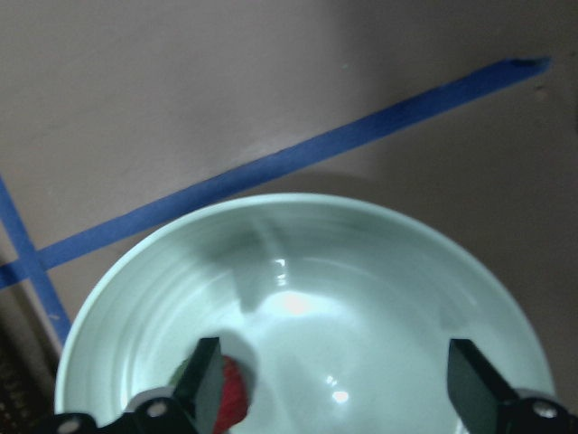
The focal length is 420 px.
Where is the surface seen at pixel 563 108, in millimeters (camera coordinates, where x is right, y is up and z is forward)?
(104, 42, 159)

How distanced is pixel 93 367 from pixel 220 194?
0.091 metres

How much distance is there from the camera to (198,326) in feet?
0.604

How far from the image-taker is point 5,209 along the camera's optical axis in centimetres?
18.7

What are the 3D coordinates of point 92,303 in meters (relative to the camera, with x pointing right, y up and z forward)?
(-0.078, -0.033, 0.164)

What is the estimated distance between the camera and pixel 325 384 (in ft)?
0.606

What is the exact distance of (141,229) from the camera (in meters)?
0.183

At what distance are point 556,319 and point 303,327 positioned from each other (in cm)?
10.5

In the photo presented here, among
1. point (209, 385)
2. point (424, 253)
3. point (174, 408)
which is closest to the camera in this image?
point (174, 408)

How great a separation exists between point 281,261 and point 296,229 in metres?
0.018

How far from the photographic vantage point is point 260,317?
18.2cm

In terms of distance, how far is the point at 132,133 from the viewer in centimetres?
17.6

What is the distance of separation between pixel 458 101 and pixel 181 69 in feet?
0.363

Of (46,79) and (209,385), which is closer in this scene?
(209,385)

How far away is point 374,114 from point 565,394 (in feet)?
0.477

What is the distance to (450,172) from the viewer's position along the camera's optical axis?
167 mm

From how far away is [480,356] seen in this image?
13.2cm

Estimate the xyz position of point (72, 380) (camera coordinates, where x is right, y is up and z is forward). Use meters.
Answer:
(-0.090, -0.067, 0.172)

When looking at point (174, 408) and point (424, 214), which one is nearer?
point (174, 408)

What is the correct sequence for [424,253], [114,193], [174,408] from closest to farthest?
[174,408], [424,253], [114,193]

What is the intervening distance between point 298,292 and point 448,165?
3.16 inches

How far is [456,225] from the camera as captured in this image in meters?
0.171
